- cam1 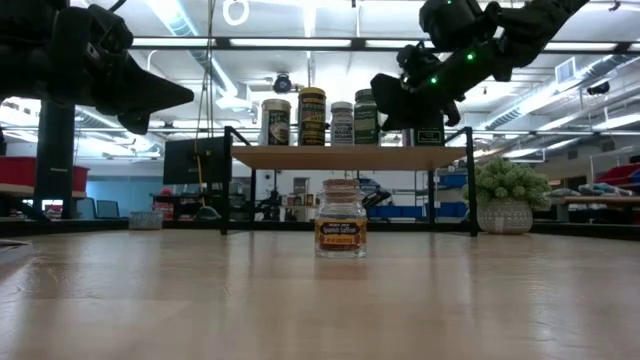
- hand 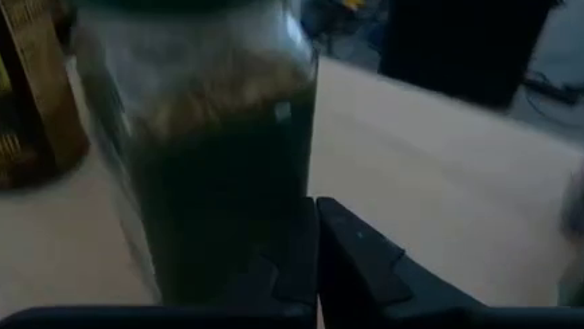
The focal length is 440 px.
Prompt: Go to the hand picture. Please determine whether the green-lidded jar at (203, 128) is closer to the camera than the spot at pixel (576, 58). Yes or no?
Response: Yes

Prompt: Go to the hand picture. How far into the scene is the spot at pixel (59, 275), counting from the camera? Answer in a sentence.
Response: It's roughly 13.2 centimeters from the lens.

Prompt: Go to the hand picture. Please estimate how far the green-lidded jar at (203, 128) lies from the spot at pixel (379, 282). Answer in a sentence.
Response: It's about 4.0 centimeters.

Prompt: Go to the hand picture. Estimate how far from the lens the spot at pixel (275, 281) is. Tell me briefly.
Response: Close to 6.5 centimeters.

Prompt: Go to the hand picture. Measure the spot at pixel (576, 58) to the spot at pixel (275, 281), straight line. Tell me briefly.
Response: About 268.9 centimeters, straight-line.

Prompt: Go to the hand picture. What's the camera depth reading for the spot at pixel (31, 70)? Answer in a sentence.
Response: The depth is 13.6 centimeters.

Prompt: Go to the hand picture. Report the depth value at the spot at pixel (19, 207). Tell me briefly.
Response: 15.2 centimeters or so.

